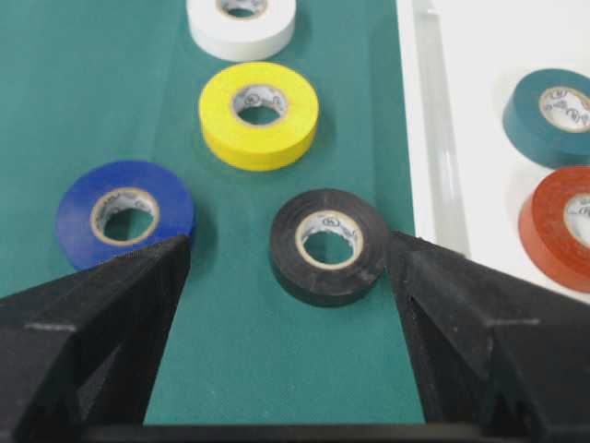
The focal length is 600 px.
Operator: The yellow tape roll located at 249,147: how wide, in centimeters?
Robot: 7.1 centimeters
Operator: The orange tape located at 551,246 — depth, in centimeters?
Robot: Around 32.5 centimeters.
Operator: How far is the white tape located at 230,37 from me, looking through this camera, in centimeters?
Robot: I'd say 39.6 centimeters.
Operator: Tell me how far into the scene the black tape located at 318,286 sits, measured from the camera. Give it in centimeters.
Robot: It's roughly 31.2 centimeters from the lens.
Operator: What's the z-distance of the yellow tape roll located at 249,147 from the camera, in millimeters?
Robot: About 353 millimeters.
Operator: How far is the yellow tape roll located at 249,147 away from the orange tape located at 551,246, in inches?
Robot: Somewhere around 7.0 inches.
